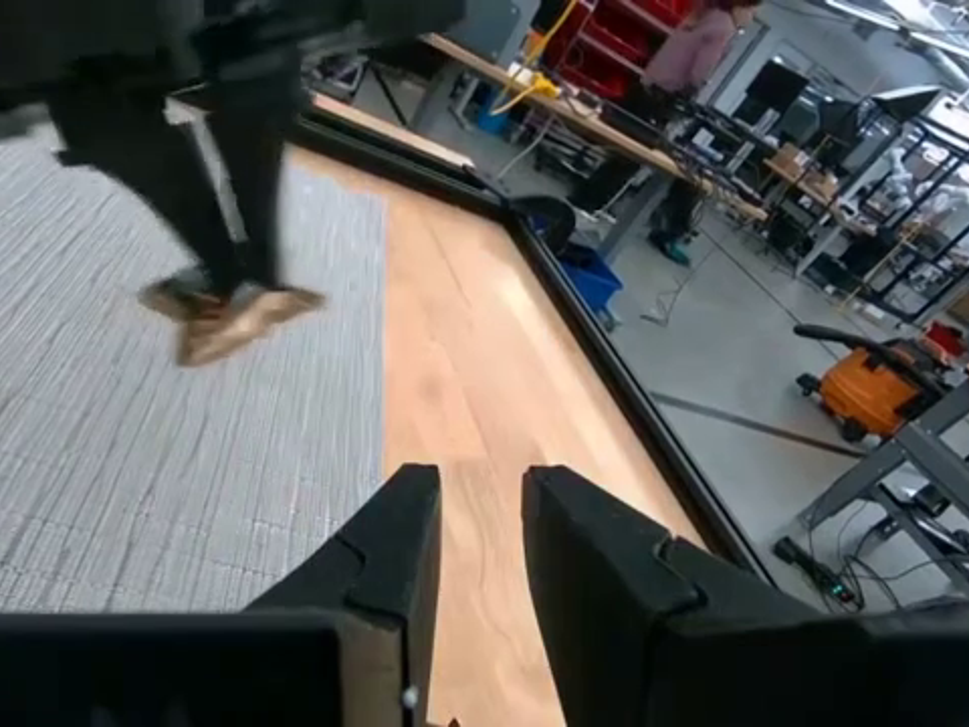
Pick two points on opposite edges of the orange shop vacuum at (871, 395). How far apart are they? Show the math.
Real span ~ 49.3 cm
Edge pixels: (871, 340), (871, 433)
Span in pixels = 433 - 340 = 93 px
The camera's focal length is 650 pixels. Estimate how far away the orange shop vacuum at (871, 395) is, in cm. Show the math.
Depth = focal length * real span / span in pixels = 650 * 49.3 / 93 = 344.6 cm
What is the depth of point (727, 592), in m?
0.06
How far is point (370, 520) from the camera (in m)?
0.08
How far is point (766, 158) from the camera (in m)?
4.71
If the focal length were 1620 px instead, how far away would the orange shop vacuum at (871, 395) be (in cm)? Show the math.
Depth = focal length * real span / span in pixels = 1620 * 49.3 / 93 = 858.8 cm
